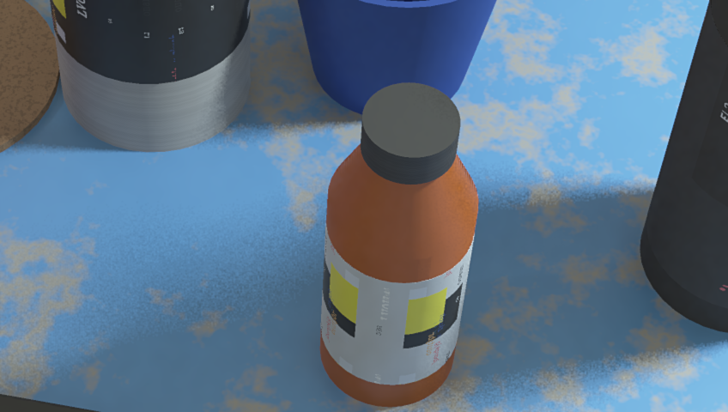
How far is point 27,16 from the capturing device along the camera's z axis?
71.3cm

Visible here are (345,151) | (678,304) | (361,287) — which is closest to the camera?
(361,287)

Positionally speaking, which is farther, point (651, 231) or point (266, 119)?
point (266, 119)

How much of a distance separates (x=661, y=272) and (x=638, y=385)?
45 mm

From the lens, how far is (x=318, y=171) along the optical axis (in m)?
0.676

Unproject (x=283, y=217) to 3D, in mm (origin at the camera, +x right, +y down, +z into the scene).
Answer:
(-31, 4, 661)

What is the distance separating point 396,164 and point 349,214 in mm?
31

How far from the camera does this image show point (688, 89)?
585mm

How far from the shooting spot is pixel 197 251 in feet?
2.131

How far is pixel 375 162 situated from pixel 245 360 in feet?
0.414

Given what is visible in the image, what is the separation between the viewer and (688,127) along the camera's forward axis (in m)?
0.587

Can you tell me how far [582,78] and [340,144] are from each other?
10.7cm

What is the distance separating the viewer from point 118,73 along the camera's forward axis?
643 millimetres

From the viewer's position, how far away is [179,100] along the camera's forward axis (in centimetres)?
65.7

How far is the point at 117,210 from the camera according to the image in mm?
659

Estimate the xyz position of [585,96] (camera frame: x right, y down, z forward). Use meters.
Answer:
(0.090, -0.045, 0.706)

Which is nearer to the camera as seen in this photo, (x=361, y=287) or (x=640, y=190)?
(x=361, y=287)
